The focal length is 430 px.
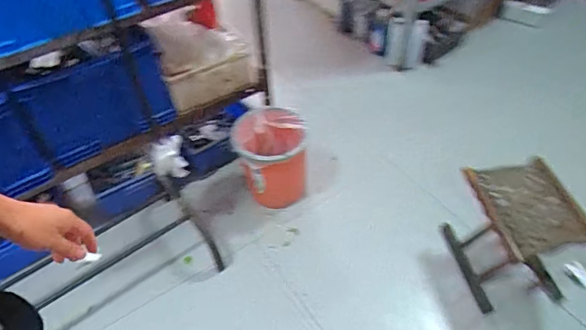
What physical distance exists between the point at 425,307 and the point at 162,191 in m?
0.88

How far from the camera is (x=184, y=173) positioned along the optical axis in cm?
119.2

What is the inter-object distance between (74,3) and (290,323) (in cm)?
97.3

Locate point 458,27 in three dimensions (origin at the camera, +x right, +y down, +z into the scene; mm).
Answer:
(792, -656, 2062)

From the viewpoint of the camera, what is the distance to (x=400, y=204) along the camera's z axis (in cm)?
152.7

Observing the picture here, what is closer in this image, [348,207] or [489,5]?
[348,207]

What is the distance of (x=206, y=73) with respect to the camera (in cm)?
134.5

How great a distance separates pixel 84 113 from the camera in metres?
1.26

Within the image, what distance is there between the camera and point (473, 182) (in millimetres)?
1172

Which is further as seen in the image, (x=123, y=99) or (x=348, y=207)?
(x=348, y=207)

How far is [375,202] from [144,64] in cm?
86.8

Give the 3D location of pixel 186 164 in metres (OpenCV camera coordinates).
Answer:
(-0.292, -0.001, 1.195)

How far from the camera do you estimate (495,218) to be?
1.14 m

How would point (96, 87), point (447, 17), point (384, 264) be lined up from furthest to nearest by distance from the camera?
point (447, 17) → point (384, 264) → point (96, 87)

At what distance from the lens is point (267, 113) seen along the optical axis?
139.2 centimetres

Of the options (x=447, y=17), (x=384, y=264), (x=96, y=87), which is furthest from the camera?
(x=447, y=17)

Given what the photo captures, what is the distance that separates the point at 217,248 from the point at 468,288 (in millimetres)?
766

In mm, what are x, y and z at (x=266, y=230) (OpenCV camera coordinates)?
(-87, 216, 1441)

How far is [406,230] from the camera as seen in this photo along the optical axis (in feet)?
4.74

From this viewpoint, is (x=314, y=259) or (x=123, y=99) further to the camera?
(x=314, y=259)

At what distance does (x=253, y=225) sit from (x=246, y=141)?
28.1 centimetres

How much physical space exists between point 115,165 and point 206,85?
377 millimetres

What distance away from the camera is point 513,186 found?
1.20 metres
